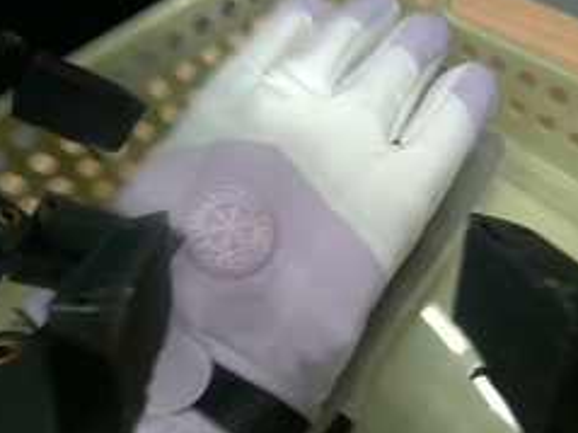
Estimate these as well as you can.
Measure the straight-line distance from the surface at (x=252, y=129) to the surface at (x=392, y=267). Report lengths in cm. -> That's roughly 6.8 cm.
So which is further, the surface at (x=574, y=313) or the surface at (x=182, y=199)? -> My answer is the surface at (x=182, y=199).
Depth to the surface at (x=117, y=279), please. Report lengths in cm. -> About 7.6 cm.
